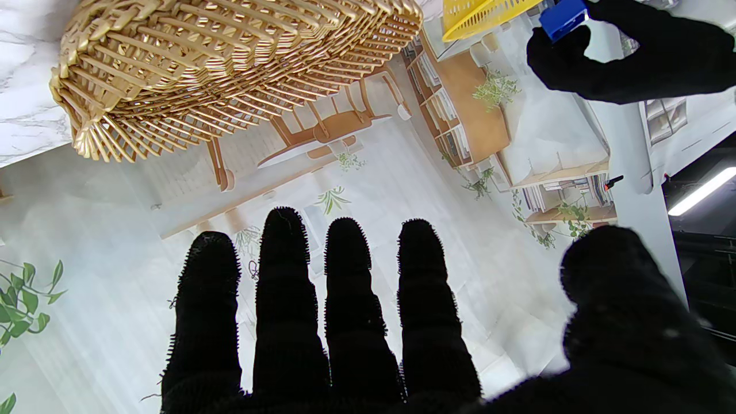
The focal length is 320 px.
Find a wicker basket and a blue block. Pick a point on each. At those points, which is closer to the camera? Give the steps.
Wicker basket: pixel (182, 69), depth ≈ 17.8 cm
Blue block: pixel (560, 18), depth ≈ 29.3 cm
Compare the depths: 17.8 < 29.3
Closer to the camera: wicker basket
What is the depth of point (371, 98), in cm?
88.0
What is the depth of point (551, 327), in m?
1.02
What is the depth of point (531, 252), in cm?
107.0
